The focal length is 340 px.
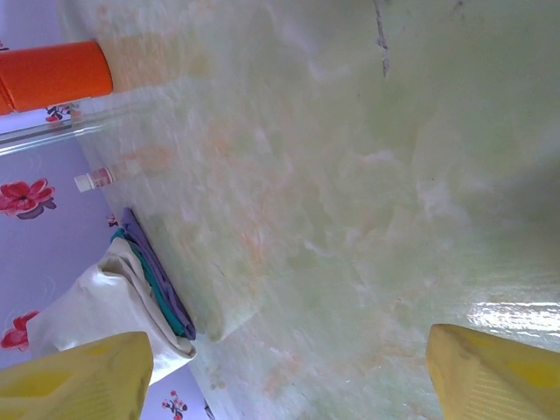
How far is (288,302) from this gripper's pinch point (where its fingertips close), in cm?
13.6

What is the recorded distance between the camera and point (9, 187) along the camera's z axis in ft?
2.325

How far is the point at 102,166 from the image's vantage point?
0.596 metres

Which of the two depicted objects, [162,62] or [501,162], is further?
[162,62]

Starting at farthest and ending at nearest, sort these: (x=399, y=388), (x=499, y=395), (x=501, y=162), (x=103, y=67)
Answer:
1. (x=103, y=67)
2. (x=399, y=388)
3. (x=501, y=162)
4. (x=499, y=395)

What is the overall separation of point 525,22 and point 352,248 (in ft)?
0.330

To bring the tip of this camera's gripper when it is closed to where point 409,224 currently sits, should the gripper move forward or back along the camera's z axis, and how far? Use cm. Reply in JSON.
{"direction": "forward", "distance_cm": 3.0}

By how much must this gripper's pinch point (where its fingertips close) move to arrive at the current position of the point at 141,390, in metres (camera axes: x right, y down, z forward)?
(-0.039, 0.011, -0.004)

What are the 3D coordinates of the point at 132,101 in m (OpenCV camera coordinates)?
(-0.143, -0.103, 0.322)

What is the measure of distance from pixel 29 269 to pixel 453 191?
837 millimetres

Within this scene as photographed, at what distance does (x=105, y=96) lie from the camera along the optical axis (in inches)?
15.51

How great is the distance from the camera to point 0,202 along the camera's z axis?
697mm

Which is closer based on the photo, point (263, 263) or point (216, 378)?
point (263, 263)

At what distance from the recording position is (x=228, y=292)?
1.040 feet

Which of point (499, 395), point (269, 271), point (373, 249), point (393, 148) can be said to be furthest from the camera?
point (269, 271)

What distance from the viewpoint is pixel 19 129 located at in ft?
2.341

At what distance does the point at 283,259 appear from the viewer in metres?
0.208

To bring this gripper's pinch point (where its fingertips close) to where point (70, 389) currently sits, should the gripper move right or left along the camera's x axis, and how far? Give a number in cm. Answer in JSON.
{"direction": "left", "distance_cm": 4.1}

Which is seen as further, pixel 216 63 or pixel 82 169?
pixel 82 169

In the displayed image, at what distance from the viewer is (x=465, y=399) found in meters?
0.075

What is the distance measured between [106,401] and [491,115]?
115 mm

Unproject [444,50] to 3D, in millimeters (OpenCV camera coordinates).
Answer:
(44, -43, 91)

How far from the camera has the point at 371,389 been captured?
18.8cm

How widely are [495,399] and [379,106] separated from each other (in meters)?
0.087

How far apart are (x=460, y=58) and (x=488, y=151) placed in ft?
0.085

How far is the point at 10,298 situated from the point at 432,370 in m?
0.837

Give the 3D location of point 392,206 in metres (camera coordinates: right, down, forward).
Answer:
(0.041, -0.002, 0.126)
